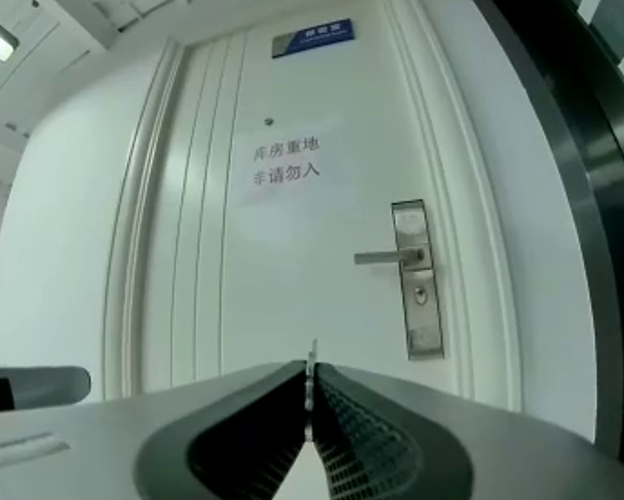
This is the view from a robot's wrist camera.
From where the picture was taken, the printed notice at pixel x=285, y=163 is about 0.688 meters away.
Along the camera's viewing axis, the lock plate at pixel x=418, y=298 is 0.519 meters out.
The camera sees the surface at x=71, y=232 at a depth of 0.881 meters.
